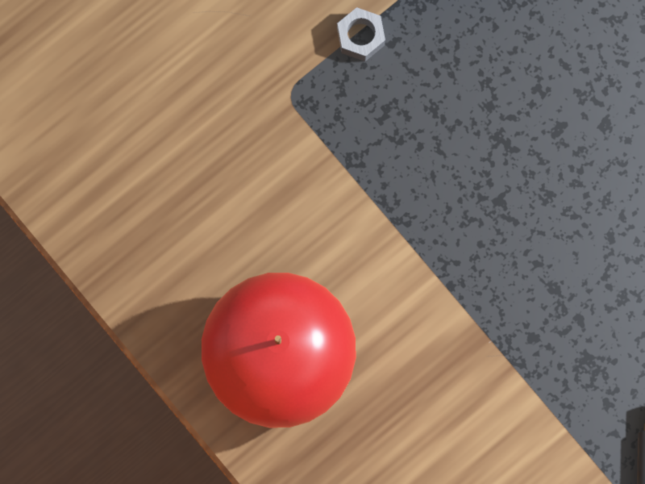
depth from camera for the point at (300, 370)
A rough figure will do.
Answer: Looks like 92 cm.
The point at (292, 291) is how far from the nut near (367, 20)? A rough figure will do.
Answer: Somewhere around 14 cm.
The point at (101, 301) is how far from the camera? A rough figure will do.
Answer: That's 98 cm.
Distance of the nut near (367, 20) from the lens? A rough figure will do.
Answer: Approximately 99 cm.
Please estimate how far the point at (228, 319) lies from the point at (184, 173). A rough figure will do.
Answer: Roughly 9 cm.
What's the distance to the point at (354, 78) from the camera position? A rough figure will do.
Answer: Roughly 100 cm from the viewpoint.
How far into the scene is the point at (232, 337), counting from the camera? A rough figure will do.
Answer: Close to 92 cm.
